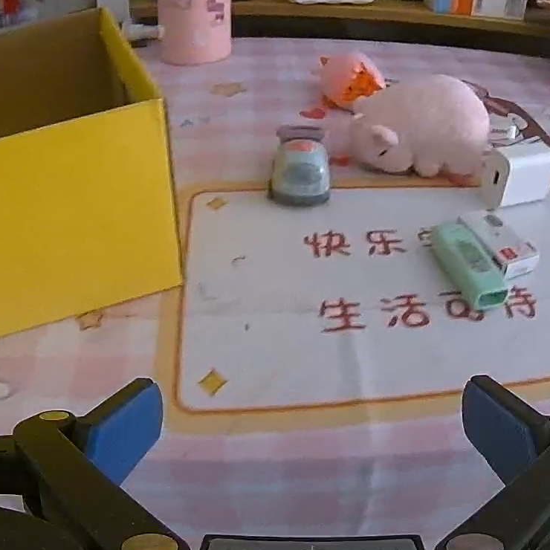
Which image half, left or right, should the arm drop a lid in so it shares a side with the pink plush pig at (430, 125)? right
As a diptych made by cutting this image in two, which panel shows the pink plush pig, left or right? right
